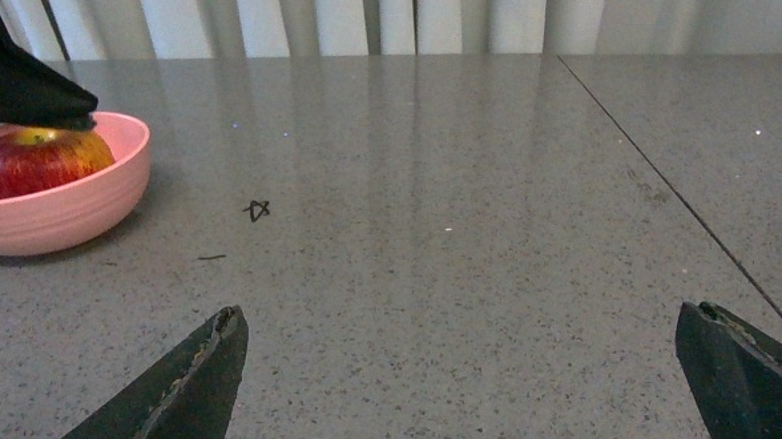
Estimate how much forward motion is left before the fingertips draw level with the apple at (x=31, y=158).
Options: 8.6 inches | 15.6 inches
8.6 inches
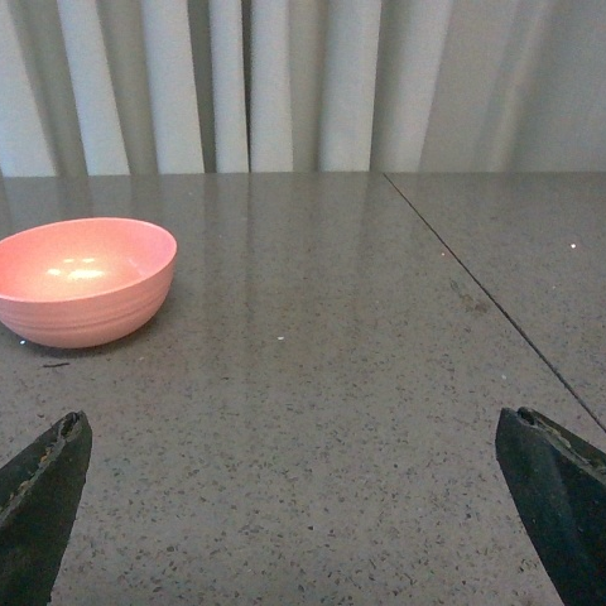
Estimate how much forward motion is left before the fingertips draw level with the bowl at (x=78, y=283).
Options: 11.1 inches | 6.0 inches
11.1 inches
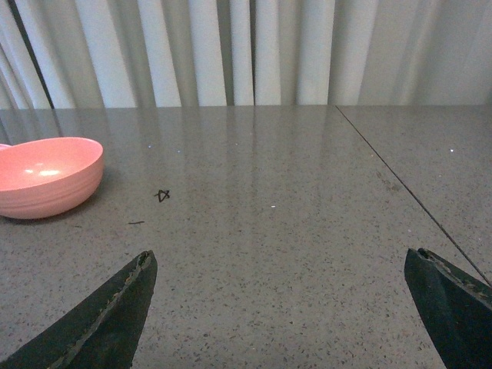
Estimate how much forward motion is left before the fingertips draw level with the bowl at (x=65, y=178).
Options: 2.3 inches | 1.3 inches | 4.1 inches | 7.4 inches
7.4 inches
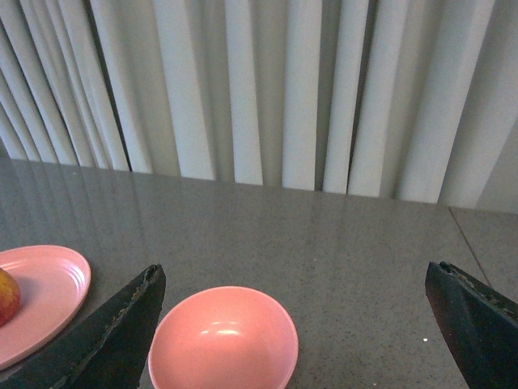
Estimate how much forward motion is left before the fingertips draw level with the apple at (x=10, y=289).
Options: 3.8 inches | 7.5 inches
7.5 inches
